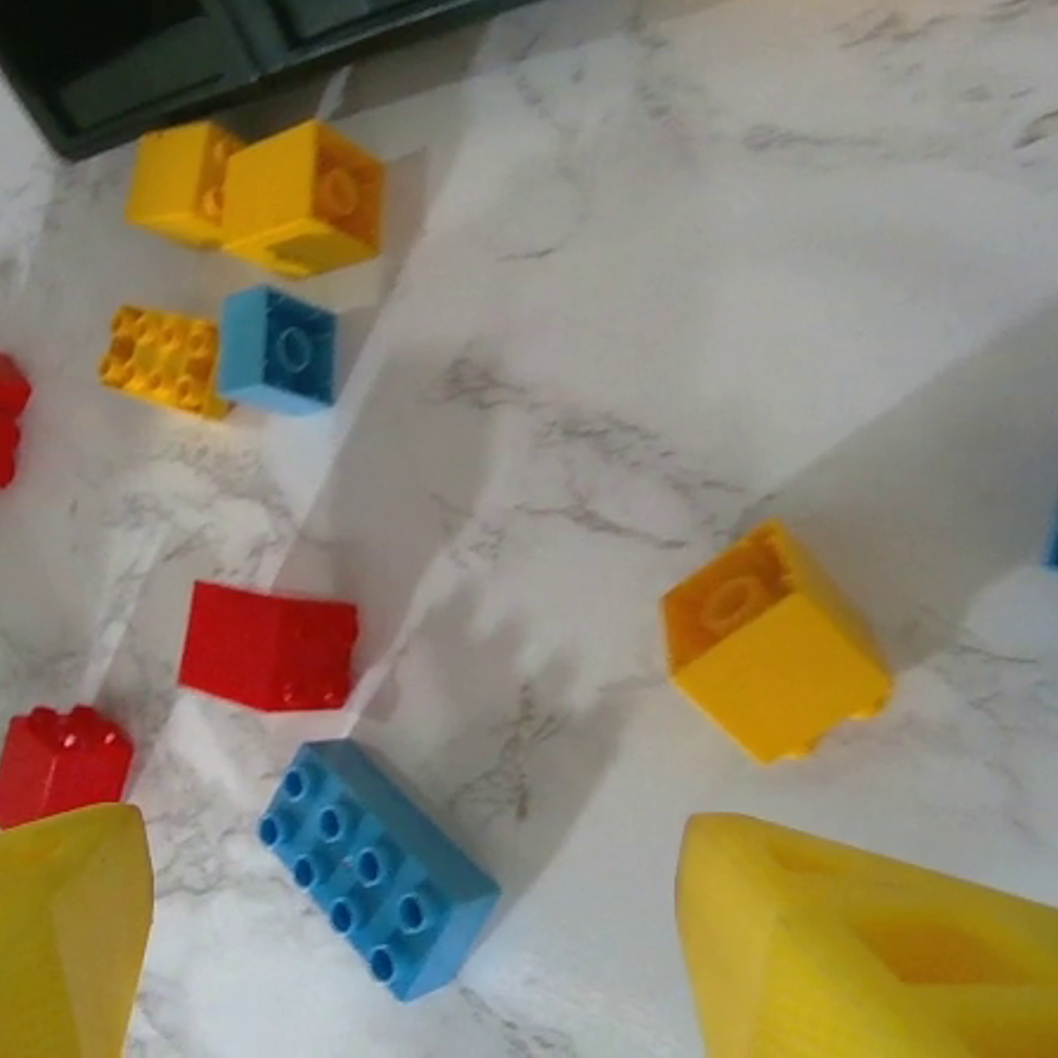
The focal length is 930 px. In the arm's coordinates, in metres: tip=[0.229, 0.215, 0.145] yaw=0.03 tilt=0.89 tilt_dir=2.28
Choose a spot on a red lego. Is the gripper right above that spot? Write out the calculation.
Red lego: at (259, 649)
Going straight down, the gripper lands at: (805, 781)
Offset right in the picture: about -0.130 m
Offset up in the picture: about 0.030 m
Picture right, in the arm's axes = (cos(yaw), sin(yaw)) = (cos(0.03), sin(0.03)) = (1.000, 0.030)
Picture up, in the arm's axes = (-sin(yaw), cos(yaw)) = (-0.030, 1.000)
Move = offset right * picture right + offset up * picture up = -0.130 * (1.000, 0.030) + 0.030 * (-0.030, 1.000) = (-0.131, 0.026) m
New position = tip + move = (0.229, 0.215) + (-0.131, 0.026) = (0.098, 0.241) m
Distance to move = sqrt((-0.131)^2 + 0.026^2) = 0.134 m
Lined up (within 0.02 m)? 0.134 >= 0.02, so no
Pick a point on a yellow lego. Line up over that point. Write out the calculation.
Yellow lego: at (775, 656)
Going straight down, the gripper lands at: (805, 781)
Offset right in the picture: about 0.004 m
Offset up in the picture: about 0.025 m
Picture right, in the arm's axes = (cos(yaw), sin(yaw)) = (cos(0.03), sin(0.03)) = (1.000, 0.030)
Picture up, in the arm's axes = (-sin(yaw), cos(yaw)) = (-0.030, 1.000)
Move = offset right * picture right + offset up * picture up = 0.004 * (1.000, 0.030) + 0.025 * (-0.030, 1.000) = (0.003, 0.025) m
New position = tip + move = (0.229, 0.215) + (0.003, 0.025) = (0.232, 0.240) m
Distance to move = sqrt(0.003^2 + 0.025^2) = 0.025 m
Lined up to begin with (within 0.02 m)? 0.025 >= 0.02, so no
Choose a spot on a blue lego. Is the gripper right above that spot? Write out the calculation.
Blue lego: at (391, 881)
Going straight down, the gripper lands at: (805, 781)
Offset right in the picture: about -0.095 m
Offset up in the picture: about -0.027 m
Picture right, in the arm's axes = (cos(yaw), sin(yaw)) = (cos(0.03), sin(0.03)) = (1.000, 0.030)
Picture up, in the arm's axes = (-sin(yaw), cos(yaw)) = (-0.030, 1.000)
Move = offset right * picture right + offset up * picture up = -0.095 * (1.000, 0.030) + (-0.027) * (-0.030, 1.000) = (-0.094, -0.030) m
New position = tip + move = (0.229, 0.215) + (-0.094, -0.030) = (0.135, 0.185) m
Distance to move = sqrt((-0.094)^2 + (-0.030)^2) = 0.099 m
Lined up (within 0.02 m)? 0.099 >= 0.02, so no
